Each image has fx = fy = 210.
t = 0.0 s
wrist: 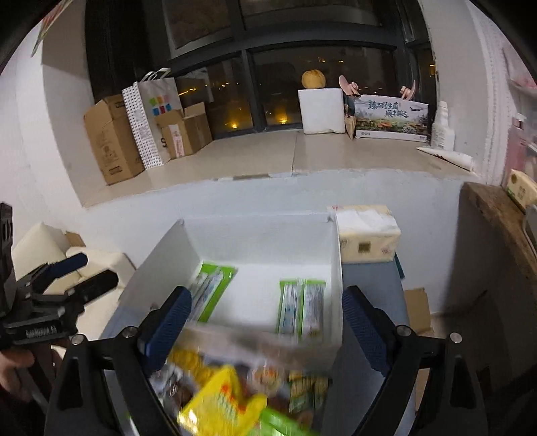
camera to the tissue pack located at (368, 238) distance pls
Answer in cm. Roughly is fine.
Approximately 32cm.
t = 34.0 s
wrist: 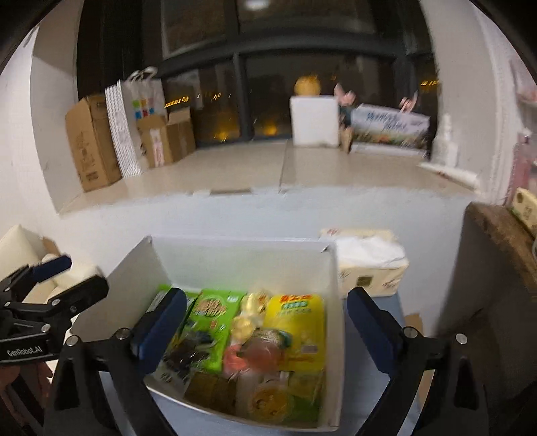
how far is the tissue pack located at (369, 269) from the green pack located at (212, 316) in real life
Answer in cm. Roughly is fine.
That's roughly 24cm.
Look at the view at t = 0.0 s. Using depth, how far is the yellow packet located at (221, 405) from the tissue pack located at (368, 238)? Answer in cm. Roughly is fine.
Just about 33cm.
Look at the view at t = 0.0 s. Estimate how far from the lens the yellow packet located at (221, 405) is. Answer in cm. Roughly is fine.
About 18cm from the camera.
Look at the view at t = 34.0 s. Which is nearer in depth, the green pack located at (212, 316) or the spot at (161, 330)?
It looks like the spot at (161, 330) is nearer.
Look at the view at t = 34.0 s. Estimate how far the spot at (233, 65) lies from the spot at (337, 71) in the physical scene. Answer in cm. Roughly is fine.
Straight line: 45cm.
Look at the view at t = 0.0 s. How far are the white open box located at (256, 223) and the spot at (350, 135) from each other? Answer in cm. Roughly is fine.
I get 51cm.
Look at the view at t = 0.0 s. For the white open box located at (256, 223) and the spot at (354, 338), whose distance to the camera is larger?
The more distant is the white open box located at (256, 223).
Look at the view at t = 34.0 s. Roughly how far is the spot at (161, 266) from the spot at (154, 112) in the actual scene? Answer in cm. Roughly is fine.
I'd say 78cm.
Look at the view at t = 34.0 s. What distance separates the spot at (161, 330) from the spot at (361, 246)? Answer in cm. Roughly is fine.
It's about 26cm.
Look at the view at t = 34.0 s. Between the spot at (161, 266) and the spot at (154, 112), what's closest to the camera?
The nearer one is the spot at (161, 266).
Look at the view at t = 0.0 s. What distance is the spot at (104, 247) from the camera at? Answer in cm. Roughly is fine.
About 79cm from the camera.
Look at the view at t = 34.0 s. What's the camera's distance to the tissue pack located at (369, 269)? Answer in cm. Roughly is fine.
The depth is 26cm.
